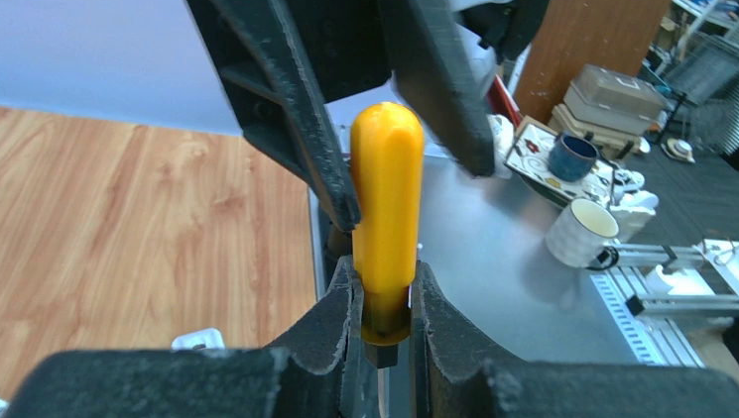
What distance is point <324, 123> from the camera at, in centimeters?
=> 10.0
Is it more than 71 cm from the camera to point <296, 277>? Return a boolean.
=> False
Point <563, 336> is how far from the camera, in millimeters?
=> 598
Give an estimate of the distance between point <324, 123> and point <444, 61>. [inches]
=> 1.6
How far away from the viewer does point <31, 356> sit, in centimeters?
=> 41.8
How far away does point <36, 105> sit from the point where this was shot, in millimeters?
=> 698
